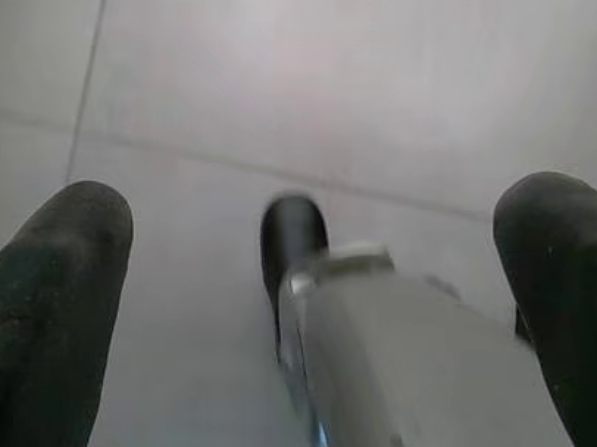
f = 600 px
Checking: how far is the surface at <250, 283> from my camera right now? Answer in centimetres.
~63.6 centimetres.

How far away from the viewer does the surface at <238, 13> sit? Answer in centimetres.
~60.1 centimetres.

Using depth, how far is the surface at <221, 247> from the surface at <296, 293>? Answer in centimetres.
~33.0 centimetres.

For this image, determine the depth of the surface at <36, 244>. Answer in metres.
~0.076 metres.

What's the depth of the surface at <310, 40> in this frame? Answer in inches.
~24.0 inches.

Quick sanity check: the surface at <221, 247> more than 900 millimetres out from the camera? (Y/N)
N.

